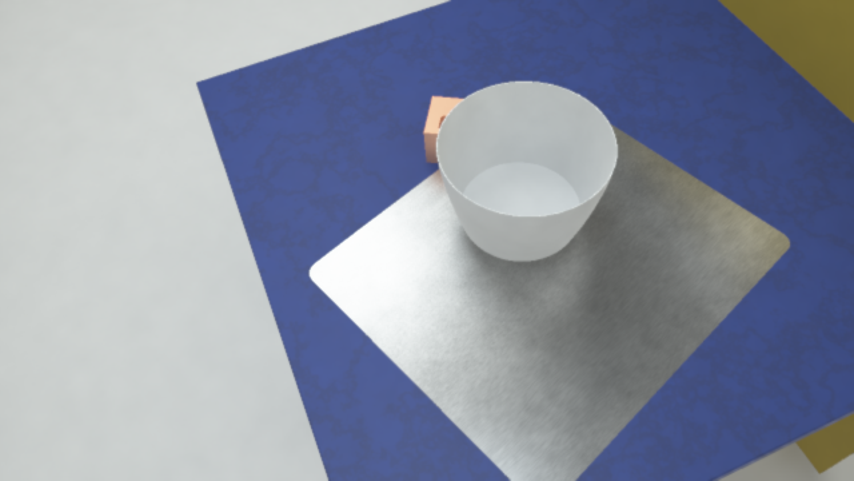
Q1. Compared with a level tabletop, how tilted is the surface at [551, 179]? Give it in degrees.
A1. 1 deg

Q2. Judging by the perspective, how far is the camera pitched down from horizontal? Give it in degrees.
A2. 56 deg

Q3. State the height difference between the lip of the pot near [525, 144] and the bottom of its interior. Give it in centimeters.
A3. 13.1 cm

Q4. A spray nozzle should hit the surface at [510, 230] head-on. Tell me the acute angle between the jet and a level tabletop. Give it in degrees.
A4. 9 deg

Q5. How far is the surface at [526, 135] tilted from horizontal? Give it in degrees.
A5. 77 deg

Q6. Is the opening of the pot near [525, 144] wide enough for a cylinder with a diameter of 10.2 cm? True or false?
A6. true

